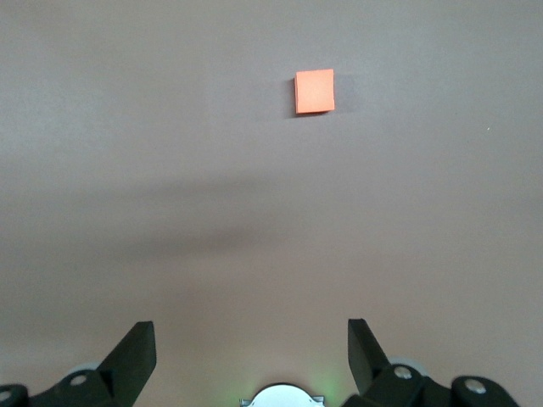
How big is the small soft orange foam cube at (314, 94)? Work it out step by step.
Physical size ≈ 6.5 cm
Opposite edges: (313, 70), (315, 112)
Size in the image = sqrt((315 - 313)^2 + (112 - 70)^2) = 42 px
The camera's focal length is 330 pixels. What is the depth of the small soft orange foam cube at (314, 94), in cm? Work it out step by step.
Distance from the camera = focal length * physical size / size in the image = 330 * 6.5 / 42 = 51.1 cm
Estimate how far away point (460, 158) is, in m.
0.594
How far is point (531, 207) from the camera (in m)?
0.611
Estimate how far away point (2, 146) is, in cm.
60.3
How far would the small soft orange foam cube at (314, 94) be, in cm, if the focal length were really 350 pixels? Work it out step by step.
Distance from the camera = focal length * physical size / size in the image = 350 * 6.5 / 42 = 54.2 cm
